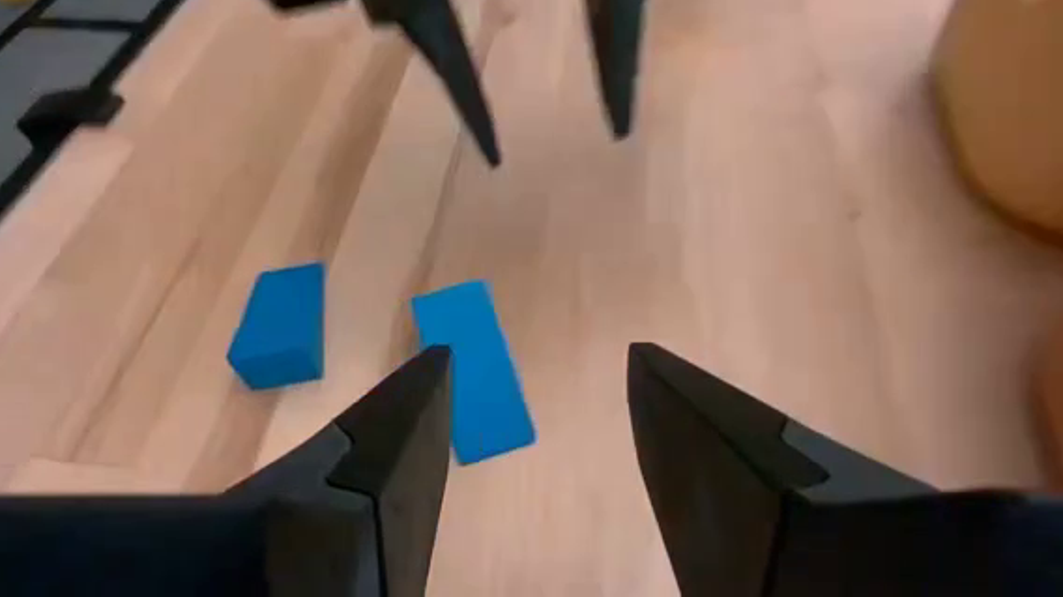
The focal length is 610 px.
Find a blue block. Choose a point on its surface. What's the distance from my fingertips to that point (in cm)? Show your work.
Where the fingertips would meet: at (544, 367), depth ≈ 10.9 cm
Blue block: at (451, 313), depth ≈ 23.5 cm
Forward = object depth - fingertip depth = 23.5 - 10.9 = 12.6 cm
Right of the fingertips ≈ -2.3 cm
Down from the fingertips ≈ 0.1 cm
Straight-line distance = √(forward² + right² + down²) = √(12.6² + (-2.3)² + 0.1²) = 12.8 cm
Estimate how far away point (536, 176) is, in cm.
30.4
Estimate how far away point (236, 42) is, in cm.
39.6
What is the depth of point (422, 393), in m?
0.08
